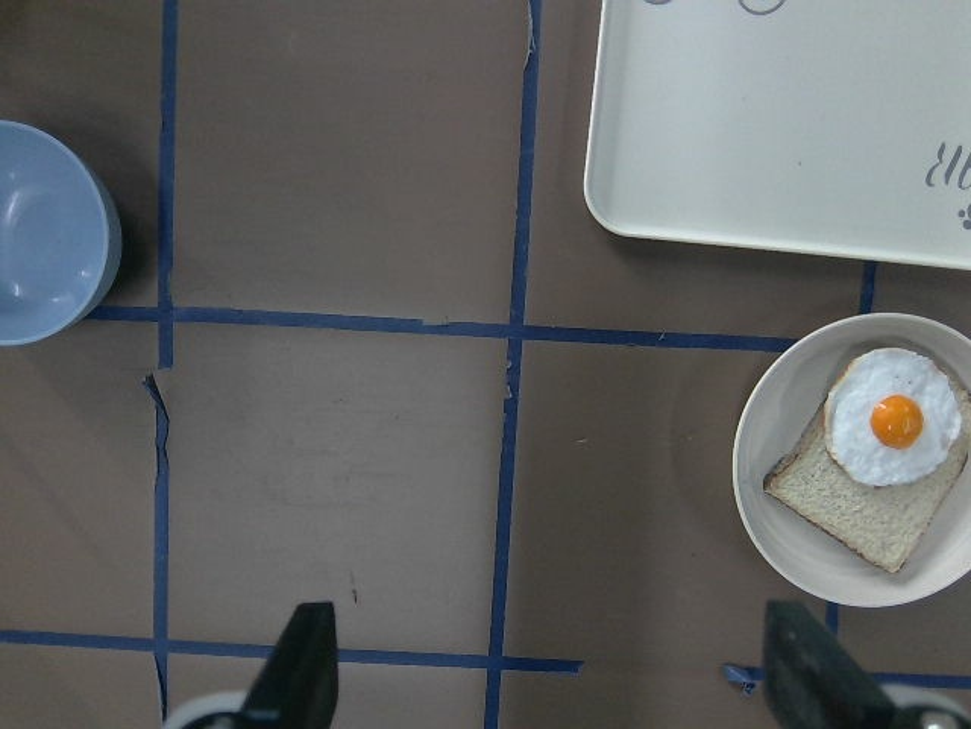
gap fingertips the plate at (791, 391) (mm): 379
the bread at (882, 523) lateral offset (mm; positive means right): 252
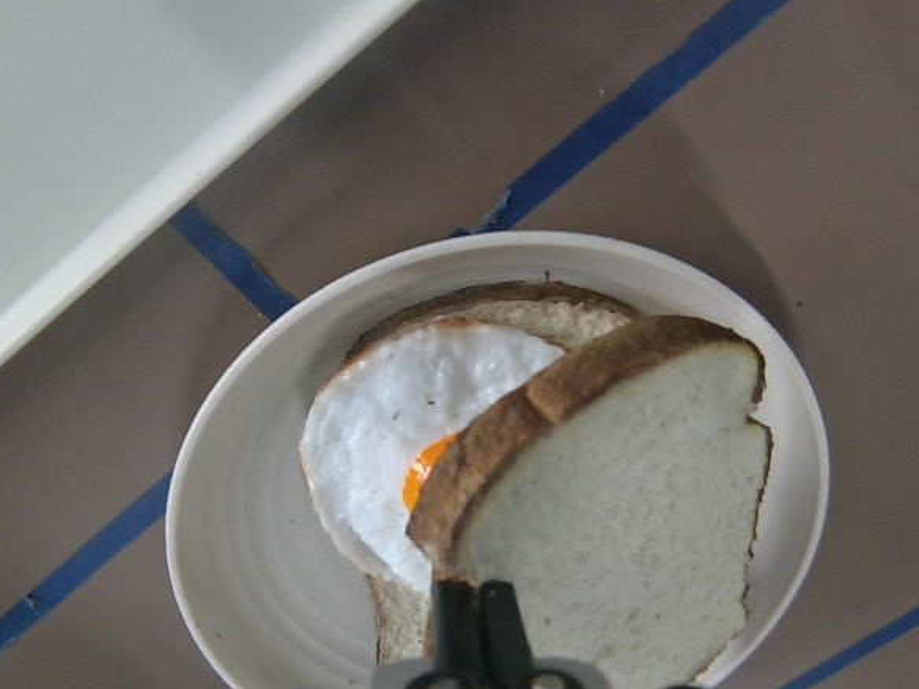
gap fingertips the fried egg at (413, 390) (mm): 63
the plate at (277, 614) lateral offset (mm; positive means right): -59
